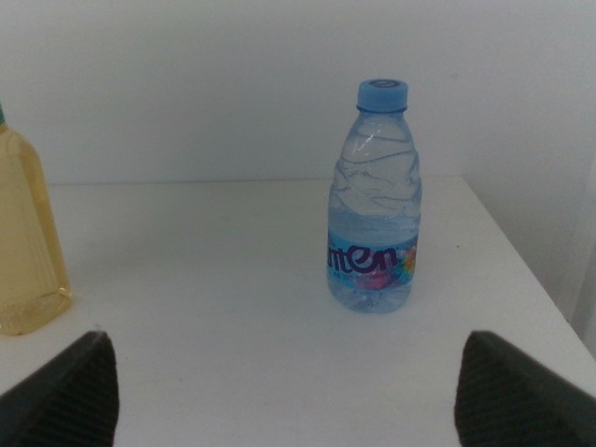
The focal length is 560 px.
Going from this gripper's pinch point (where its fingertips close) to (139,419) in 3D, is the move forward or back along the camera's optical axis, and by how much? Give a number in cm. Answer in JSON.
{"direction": "forward", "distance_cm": 20.4}

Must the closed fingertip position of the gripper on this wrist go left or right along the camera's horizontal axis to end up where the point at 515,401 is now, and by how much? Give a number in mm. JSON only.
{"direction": "right", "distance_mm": 38}

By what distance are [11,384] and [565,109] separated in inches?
22.72

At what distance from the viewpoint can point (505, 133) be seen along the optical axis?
0.625 metres

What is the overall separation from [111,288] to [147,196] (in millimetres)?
176

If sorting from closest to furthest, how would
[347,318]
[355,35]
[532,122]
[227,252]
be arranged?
[347,318], [227,252], [355,35], [532,122]

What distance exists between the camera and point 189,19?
55.0cm

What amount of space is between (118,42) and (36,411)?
1.769 feet

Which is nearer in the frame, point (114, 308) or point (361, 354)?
point (361, 354)

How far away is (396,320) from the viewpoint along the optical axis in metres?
0.412

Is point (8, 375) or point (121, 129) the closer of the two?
point (8, 375)

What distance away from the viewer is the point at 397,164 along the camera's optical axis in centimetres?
36.7

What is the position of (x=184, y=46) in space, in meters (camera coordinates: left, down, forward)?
(0.115, -0.179, 0.563)

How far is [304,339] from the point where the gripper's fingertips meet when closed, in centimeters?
27.7

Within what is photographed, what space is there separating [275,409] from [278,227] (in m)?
0.231

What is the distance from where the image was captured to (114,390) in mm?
114

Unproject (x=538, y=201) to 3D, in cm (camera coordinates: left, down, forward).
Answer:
(-27.4, -2.5, 66.8)

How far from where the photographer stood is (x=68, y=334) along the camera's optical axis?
1.278 ft

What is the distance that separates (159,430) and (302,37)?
401 mm

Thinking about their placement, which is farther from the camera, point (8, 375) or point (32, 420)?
point (8, 375)

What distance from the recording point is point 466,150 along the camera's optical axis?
24.96 inches

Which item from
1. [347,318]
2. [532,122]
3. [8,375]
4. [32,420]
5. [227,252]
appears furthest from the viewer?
[532,122]

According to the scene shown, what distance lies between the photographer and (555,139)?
63.0 centimetres

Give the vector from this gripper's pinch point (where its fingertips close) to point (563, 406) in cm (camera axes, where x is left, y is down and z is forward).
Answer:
(-4.1, -0.4, -3.2)

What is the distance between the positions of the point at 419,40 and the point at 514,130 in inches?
5.85

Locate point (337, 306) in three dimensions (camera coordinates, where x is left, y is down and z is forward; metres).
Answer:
(-0.029, 0.062, 0.426)

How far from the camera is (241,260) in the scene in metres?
0.484
